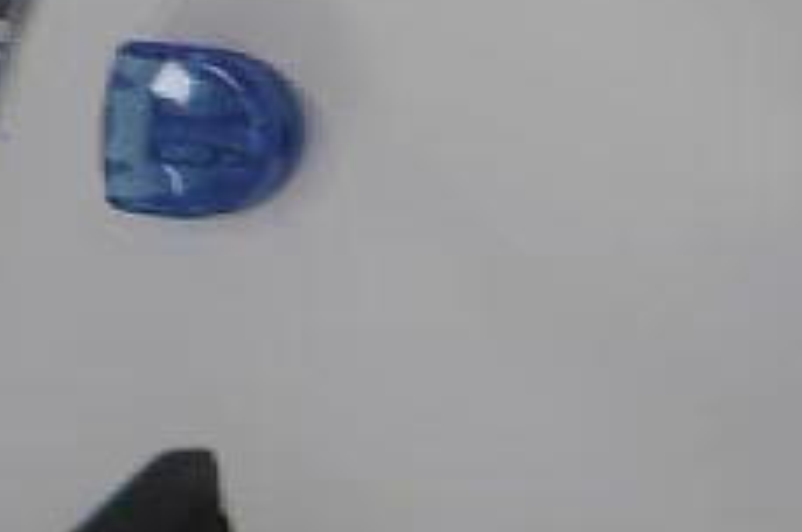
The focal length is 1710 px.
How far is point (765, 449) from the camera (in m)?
0.359
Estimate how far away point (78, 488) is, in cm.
38.1
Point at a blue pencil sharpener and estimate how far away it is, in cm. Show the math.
Position in the image: (197, 120)
Endpoints: (103, 129), (302, 129)
Apparent size = 302 - 103 = 199 px
True size ≈ 4.1 cm
Distance = focal length · true size / apparent size = 1710 · 4.1 / 199 = 35.2 cm
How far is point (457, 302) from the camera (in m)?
0.369
